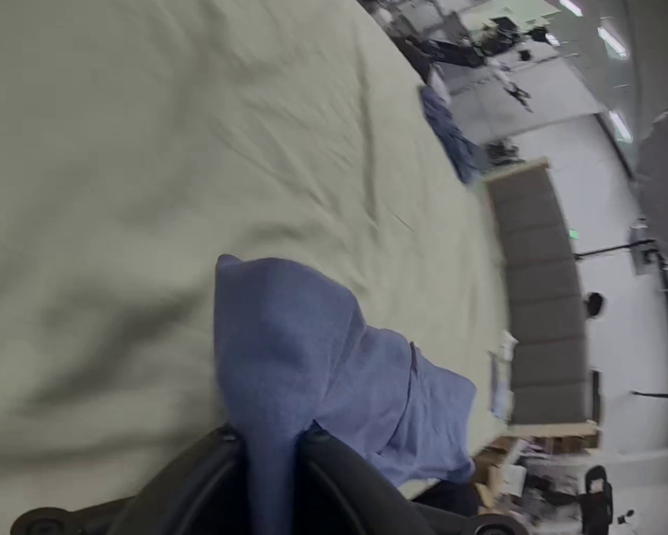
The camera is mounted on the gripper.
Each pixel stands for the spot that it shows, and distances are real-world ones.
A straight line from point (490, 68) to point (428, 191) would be 2403 mm long.
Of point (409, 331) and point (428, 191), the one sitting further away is point (428, 191).
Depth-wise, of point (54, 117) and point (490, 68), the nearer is point (54, 117).
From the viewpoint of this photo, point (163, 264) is 141 mm away.
